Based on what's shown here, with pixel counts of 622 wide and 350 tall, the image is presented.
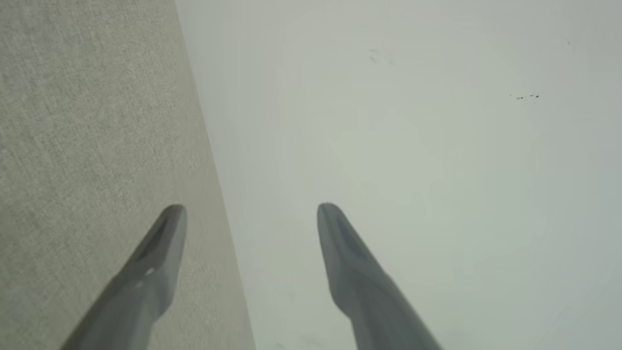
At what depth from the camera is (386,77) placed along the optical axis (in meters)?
0.59

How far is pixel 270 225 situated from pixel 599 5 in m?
0.65

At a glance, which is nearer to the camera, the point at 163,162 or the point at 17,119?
the point at 17,119

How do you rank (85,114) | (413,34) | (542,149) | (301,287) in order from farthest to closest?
(301,287), (542,149), (413,34), (85,114)

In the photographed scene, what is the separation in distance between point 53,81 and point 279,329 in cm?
86.3

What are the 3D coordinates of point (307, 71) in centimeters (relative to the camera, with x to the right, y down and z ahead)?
(-0.7, -17.5, 57.6)

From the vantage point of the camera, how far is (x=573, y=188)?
688 millimetres

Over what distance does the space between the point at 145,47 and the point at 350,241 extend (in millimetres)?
244

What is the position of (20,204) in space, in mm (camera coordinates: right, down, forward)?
(-126, 13, 127)

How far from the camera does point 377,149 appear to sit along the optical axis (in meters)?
0.65

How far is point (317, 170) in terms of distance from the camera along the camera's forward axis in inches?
26.03

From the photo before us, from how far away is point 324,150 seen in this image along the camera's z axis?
2.113 ft

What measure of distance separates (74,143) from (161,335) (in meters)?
0.15

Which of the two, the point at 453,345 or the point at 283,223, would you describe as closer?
the point at 283,223

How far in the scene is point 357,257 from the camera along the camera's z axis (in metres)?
0.09

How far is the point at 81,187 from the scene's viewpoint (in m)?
0.17

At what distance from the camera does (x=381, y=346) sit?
0.07 metres

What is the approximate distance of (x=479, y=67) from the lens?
58.4cm

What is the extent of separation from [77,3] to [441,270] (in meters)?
0.81

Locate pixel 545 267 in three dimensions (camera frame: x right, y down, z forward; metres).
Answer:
(0.512, 0.204, 0.783)

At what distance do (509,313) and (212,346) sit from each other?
0.80m

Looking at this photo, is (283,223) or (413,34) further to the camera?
(283,223)

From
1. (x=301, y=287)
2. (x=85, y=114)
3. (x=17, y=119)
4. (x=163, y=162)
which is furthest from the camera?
(x=301, y=287)
